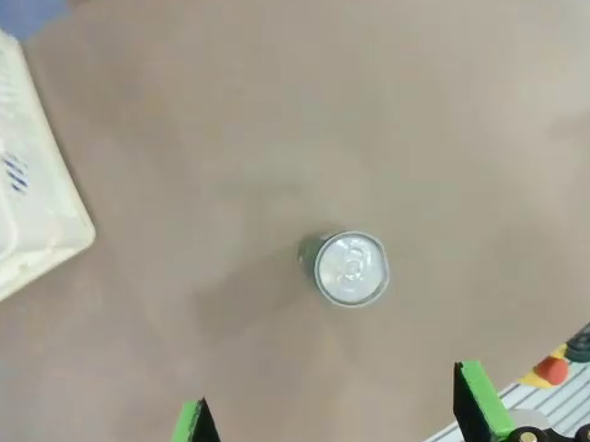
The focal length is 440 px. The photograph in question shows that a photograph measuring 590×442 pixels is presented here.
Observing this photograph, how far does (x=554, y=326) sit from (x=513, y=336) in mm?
64

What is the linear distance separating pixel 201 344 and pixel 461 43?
428 millimetres

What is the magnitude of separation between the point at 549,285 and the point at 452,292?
0.133m

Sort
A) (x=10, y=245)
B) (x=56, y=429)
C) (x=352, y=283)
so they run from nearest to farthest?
(x=10, y=245) < (x=352, y=283) < (x=56, y=429)

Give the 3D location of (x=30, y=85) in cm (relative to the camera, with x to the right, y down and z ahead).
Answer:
(-26.9, -14.3, 38.5)

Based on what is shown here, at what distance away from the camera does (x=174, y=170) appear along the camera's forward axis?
1.364ft

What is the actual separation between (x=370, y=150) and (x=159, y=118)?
210 mm

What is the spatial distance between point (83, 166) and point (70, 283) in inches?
4.57

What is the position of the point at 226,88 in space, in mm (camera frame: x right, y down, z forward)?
(-68, -132, 423)

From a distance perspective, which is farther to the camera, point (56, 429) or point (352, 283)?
point (56, 429)

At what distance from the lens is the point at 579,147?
1.533ft

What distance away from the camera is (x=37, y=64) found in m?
0.399

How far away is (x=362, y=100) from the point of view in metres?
0.439

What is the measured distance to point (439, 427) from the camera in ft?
1.446

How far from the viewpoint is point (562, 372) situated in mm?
509

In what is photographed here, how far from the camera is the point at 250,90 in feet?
1.397

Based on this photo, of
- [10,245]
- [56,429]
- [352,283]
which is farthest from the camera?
[56,429]

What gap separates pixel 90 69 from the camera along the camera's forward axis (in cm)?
40.7

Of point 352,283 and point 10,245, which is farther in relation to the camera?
point 352,283

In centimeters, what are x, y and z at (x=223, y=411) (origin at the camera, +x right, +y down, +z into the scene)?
(-7.4, 19.2, 41.6)

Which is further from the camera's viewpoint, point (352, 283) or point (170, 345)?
point (170, 345)

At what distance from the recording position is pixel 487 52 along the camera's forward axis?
457 millimetres

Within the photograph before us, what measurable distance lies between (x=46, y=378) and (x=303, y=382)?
273 millimetres
